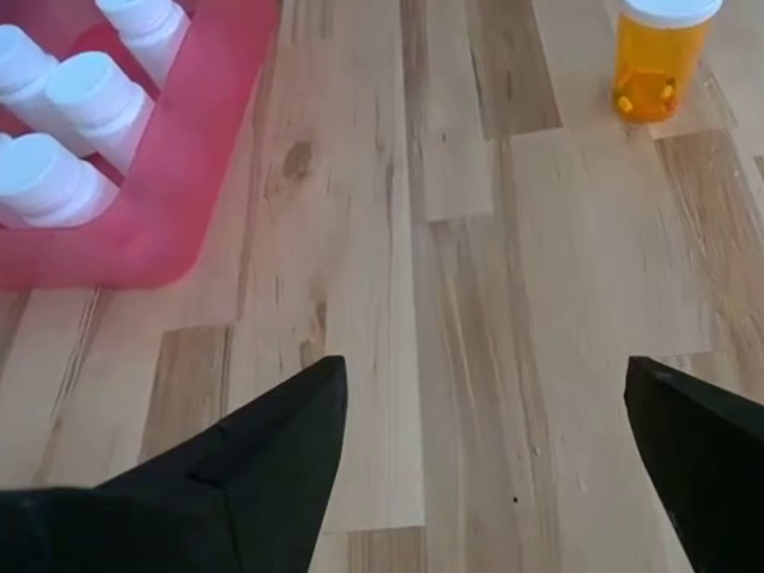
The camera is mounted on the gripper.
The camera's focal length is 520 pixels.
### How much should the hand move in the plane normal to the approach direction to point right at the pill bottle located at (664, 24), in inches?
right: 3.4 inches, up: 3.4 inches

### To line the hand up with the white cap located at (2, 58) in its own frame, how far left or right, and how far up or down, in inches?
left: 9.7 inches, up: 3.0 inches

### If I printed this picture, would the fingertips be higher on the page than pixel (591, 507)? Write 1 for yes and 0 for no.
1

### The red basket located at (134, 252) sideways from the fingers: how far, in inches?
left: 6.3 inches

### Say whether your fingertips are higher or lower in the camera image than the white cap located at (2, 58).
lower

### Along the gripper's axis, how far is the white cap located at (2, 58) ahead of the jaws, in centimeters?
20.4 centimeters

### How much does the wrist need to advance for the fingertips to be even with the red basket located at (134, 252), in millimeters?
141 millimeters

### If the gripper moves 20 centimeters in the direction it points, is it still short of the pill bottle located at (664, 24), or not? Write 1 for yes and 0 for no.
0

